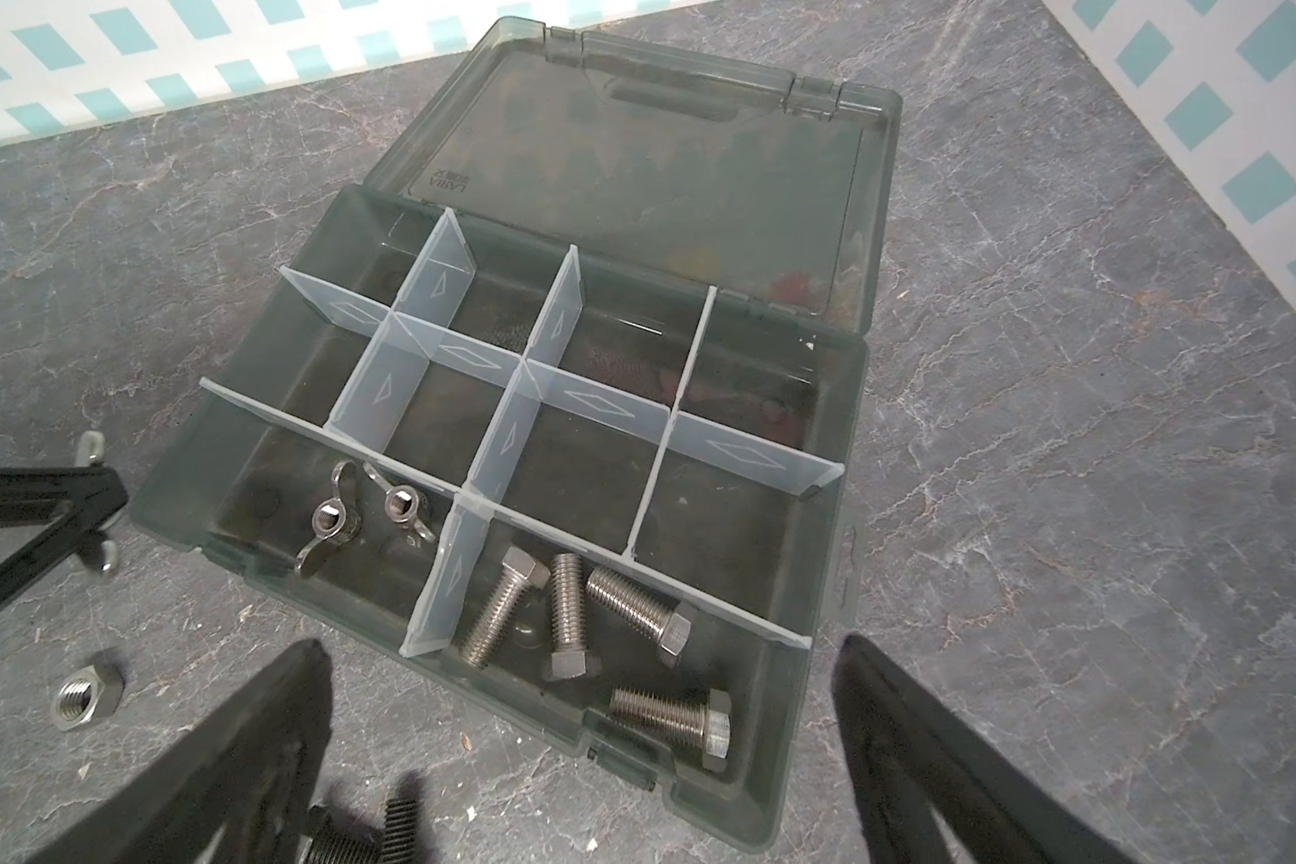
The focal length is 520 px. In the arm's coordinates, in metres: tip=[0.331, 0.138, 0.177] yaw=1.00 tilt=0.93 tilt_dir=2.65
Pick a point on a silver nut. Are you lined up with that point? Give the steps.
Silver nut: at (90, 694)
Going straight down, the gripper lands at: (613, 663)
Gap right in the picture ≈ -0.251 m
Gap up in the picture ≈ -0.013 m
Picture right, in the arm's axes = (cos(yaw), sin(yaw)) = (cos(1.00), sin(1.00)) = (0.540, 0.841)
Picture up, in the arm's axes = (-sin(yaw), cos(yaw)) = (-0.841, 0.540)
Move = gap right × picture right + gap up × picture up = -0.251 × (0.540, 0.841) + (-0.013) × (-0.841, 0.540) = (-0.125, -0.218) m
Goal = tip + move = (0.331, 0.138) + (-0.125, -0.218) = (0.206, -0.080) m
Length of the move = √((-0.125)² + (-0.218)²) = 0.251 m
Lined up (within 0.02 m)? 0.251 ≥ 0.02, so no
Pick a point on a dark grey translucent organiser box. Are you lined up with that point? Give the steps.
Dark grey translucent organiser box: at (541, 341)
Going straight down, the gripper lands at: (613, 663)
Gap right in the picture ≈ -0.029 m
Gap up in the picture ≈ 0.131 m
Picture right, in the arm's axes = (cos(yaw), sin(yaw)) = (cos(1.00), sin(1.00)) = (0.540, 0.841)
Picture up, in the arm's axes = (-sin(yaw), cos(yaw)) = (-0.841, 0.540)
Move = gap right × picture right + gap up × picture up = -0.029 × (0.540, 0.841) + 0.131 × (-0.841, 0.540) = (-0.126, 0.046) m
Goal = tip + move = (0.331, 0.138) + (-0.126, 0.046) = (0.205, 0.184) m
Length of the move = √((-0.126)² + 0.046²) = 0.134 m
Lined up (within 0.02 m)? 0.134 ≥ 0.02, so no
